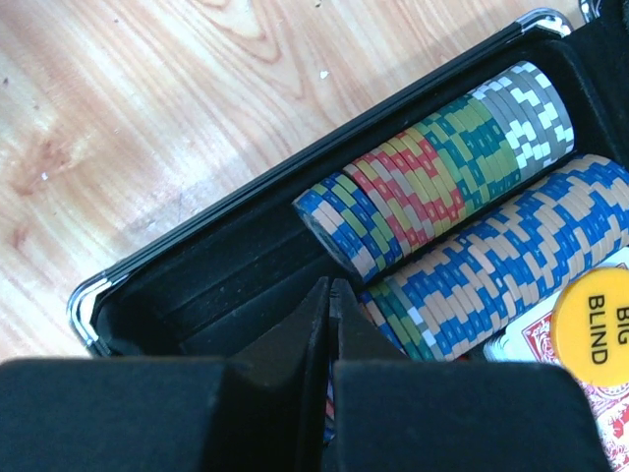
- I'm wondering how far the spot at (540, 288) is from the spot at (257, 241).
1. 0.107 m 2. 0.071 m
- 1
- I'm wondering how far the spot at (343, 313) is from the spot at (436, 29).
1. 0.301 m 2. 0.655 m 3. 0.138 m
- 3
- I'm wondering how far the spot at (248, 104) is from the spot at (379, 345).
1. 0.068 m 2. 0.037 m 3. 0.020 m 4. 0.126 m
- 4
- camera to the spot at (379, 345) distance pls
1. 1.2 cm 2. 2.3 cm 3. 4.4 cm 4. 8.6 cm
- 4
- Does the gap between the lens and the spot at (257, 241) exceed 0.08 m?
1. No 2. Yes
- 2
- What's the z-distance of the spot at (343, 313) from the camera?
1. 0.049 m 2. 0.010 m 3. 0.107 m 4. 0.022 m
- 3
